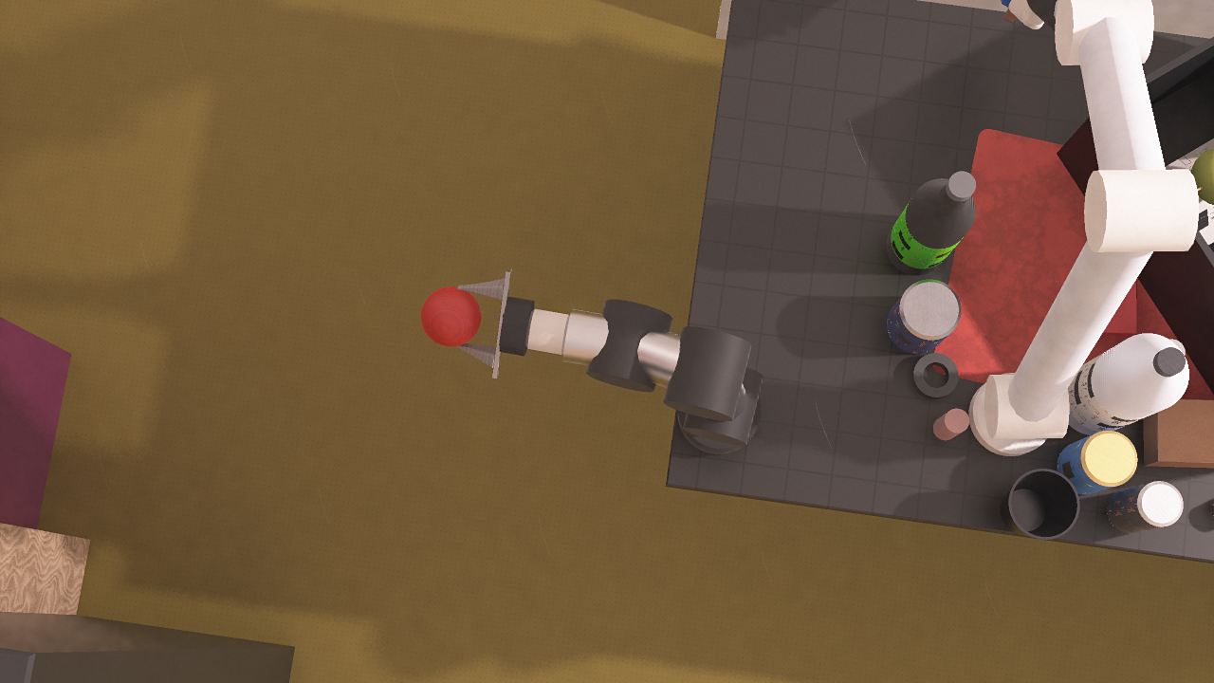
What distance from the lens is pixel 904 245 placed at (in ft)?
6.835

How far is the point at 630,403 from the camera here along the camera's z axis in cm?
276.8

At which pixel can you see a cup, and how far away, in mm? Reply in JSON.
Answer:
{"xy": [1040, 505], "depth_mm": 2123}

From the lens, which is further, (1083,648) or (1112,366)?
(1083,648)

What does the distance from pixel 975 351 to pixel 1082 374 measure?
156 millimetres

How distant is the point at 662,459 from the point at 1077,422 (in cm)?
81.4

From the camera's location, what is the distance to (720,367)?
1836 millimetres

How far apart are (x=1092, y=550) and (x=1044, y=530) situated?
69.3 cm

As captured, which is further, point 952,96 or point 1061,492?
point 952,96

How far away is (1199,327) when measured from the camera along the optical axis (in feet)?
6.820

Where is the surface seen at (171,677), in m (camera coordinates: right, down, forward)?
(-0.500, 0.386, 1.978)

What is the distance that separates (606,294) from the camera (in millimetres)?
2799

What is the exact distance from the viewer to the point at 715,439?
206.3 cm

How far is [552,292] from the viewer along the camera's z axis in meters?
2.800

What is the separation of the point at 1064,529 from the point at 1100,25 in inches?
23.63

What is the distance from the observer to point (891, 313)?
6.997 feet

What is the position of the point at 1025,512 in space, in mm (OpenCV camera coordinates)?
(515, 211, 2121)

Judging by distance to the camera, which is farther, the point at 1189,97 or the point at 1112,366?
the point at 1189,97
